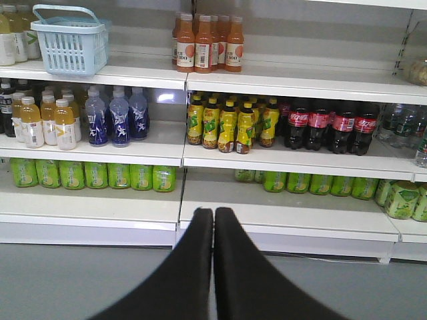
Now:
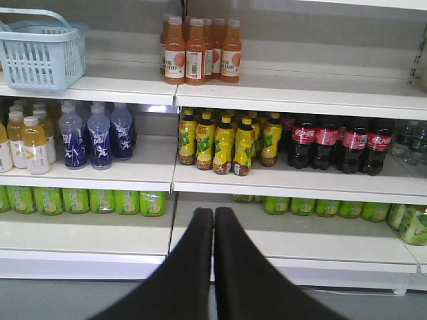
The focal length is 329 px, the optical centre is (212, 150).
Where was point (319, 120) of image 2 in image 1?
[312, 105]
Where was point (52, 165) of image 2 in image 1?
[78, 142]
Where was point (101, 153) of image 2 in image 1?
[120, 132]
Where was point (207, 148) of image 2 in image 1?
[213, 129]
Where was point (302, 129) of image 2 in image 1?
[297, 113]
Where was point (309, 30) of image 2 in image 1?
[304, 26]
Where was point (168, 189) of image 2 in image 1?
[179, 164]
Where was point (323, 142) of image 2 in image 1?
[315, 125]
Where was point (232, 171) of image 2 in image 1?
[235, 149]
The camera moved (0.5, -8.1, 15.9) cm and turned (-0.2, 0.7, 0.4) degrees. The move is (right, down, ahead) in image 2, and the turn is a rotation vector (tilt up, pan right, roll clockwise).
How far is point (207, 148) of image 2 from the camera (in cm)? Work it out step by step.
Match in image 1: (213, 129)
Lens distortion: small
Without the rotation = (213, 129) rotated by (0.2, -0.7, -0.4) degrees = (209, 128)
Shift in y = 128 - 148 = -20 px
Pixels from centre = 128 - 150 = -22 px
Depth = (focal length * move down - pixels from centre * move ahead) / shift = (329 * (-8.1) - (-22) * 15.9) / (-20) = (-2664.9 - (-349.8)) / (-20) = -2315.1 / (-20) = 115.8 cm
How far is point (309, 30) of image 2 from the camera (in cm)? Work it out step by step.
Match in image 1: (304, 26)
Lens distortion: small
Without the rotation = (304, 26) rotated by (0.2, -0.7, -0.4) degrees = (299, 24)
Shift in x = 299 - 309 = -10 px
Pixels from centre = 299 - 212 = 87 px
Depth = (focal length * move right - pixels from centre * move ahead) / shift = (329 * 0.5 - 87 * 15.9) / (-10) = (164.5 - 1383.3) / (-10) = -1218.8 / (-10) = 121.9 cm
